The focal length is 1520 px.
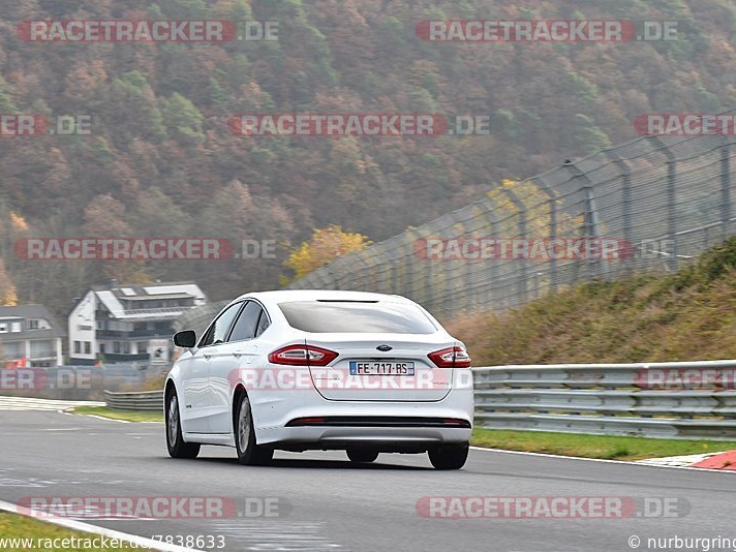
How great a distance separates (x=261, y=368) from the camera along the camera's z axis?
12004mm

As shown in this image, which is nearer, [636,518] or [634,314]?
[636,518]

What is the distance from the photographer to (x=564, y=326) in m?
25.6

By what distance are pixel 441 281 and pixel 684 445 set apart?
1506cm

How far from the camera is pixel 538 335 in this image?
26217mm

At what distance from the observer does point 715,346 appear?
2063 centimetres

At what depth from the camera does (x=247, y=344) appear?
492 inches

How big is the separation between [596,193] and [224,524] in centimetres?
1682

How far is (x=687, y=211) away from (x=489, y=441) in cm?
713

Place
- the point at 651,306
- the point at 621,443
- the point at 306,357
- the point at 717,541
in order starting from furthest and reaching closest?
1. the point at 651,306
2. the point at 621,443
3. the point at 306,357
4. the point at 717,541

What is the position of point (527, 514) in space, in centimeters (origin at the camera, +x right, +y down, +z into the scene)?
(89, 133, 849)

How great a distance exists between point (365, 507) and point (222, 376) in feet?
13.5

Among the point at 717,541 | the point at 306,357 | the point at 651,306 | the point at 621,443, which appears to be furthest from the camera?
the point at 651,306

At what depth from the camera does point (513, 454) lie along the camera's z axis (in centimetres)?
1519

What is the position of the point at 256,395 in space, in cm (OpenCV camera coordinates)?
(-88, 95, 1200)

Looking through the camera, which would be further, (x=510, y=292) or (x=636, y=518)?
(x=510, y=292)

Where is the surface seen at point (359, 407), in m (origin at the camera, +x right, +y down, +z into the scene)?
(-0.07, 1.02, 11.73)

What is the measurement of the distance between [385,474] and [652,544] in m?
4.44

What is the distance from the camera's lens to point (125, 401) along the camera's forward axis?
49962mm

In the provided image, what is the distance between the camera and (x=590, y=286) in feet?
85.4

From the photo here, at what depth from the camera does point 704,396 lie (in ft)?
50.5

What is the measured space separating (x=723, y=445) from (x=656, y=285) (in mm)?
9956

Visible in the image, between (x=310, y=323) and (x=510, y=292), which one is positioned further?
(x=510, y=292)
